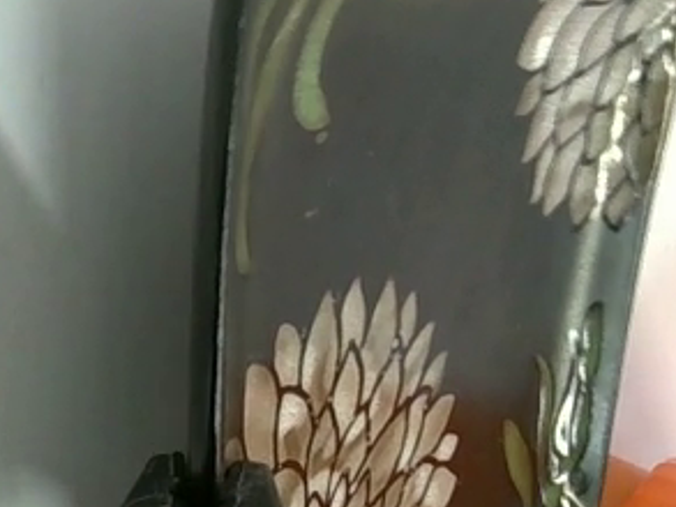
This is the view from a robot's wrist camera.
Would you say the spot at 497,289 lies more than 310 millimeters from where the camera is?

No.

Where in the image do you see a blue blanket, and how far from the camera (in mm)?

Can't see any blue blanket.

Any black floral plate in view?

Yes.

How do the spot at 250,351 and the spot at 501,109 compare, which is closer to the camera?

The spot at 250,351.

